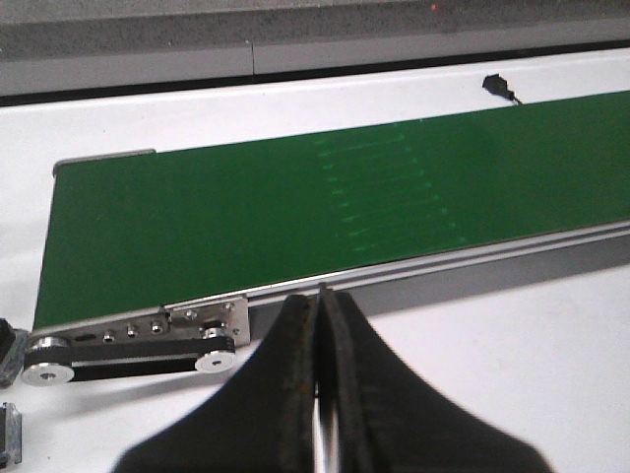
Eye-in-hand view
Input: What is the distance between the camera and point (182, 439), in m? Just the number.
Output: 0.060
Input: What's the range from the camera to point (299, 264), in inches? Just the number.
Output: 13.0
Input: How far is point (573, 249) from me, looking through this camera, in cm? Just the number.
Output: 42.8
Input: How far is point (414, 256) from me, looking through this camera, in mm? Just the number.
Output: 338
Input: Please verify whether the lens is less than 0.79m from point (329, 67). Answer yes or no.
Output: Yes.
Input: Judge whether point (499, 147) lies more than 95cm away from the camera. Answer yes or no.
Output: No.
